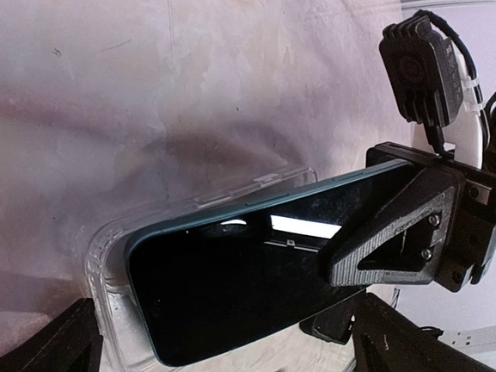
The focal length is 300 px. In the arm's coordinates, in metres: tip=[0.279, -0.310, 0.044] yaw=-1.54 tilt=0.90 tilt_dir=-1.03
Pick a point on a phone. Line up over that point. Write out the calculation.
Phone: pixel (225, 276)
Spot straight below the gripper: (195, 302)
Offset right in the picture ≈ 0.010 m
Offset up in the picture ≈ 0.009 m
Picture right, in the arm's axes = (cos(yaw), sin(yaw)) = (cos(-1.54), sin(-1.54)) = (0.031, -1.000)
Picture up, in the arm's axes = (-sin(yaw), cos(yaw)) = (1.000, 0.031)
Move = offset right × picture right + offset up × picture up = 0.010 × (0.031, -1.000) + 0.009 × (1.000, 0.031) = (0.009, -0.010) m
Target = tip + move = (0.279, -0.310) + (0.009, -0.010) = (0.288, -0.320) m
Length of the move = √(0.009² + (-0.010)²) = 0.013 m
Lined up before moving (within 0.02 m)? 0.013 < 0.02, so yes
